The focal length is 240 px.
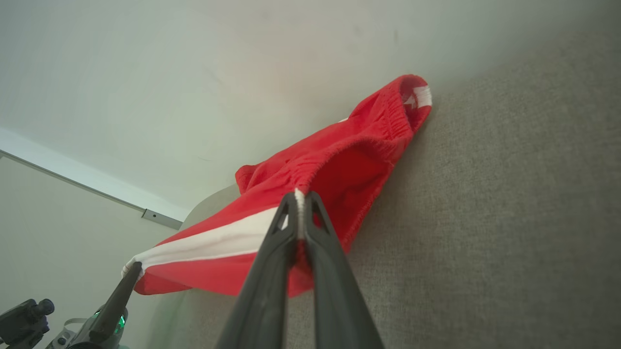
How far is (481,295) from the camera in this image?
86 mm

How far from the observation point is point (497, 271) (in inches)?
3.40

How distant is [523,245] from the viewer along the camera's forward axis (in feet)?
0.28

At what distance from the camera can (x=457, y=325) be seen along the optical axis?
0.289 ft

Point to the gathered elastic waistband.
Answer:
[388, 126]
